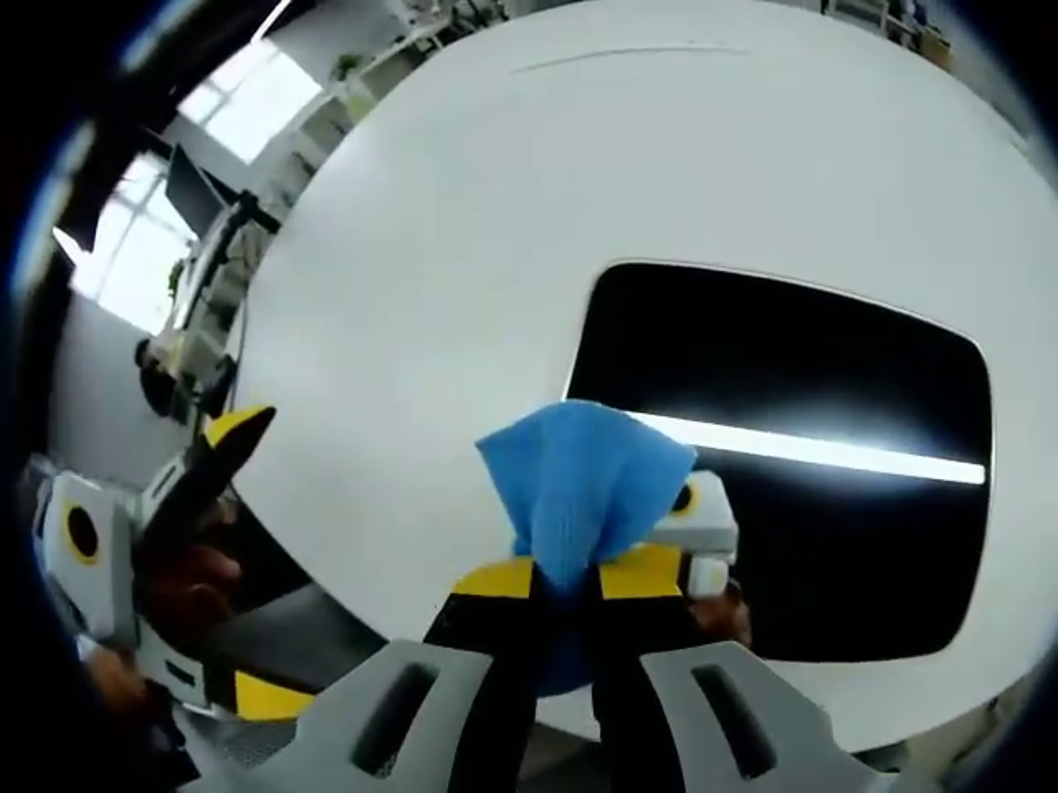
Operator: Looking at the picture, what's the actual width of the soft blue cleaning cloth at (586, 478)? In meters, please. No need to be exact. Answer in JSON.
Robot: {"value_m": 0.05}
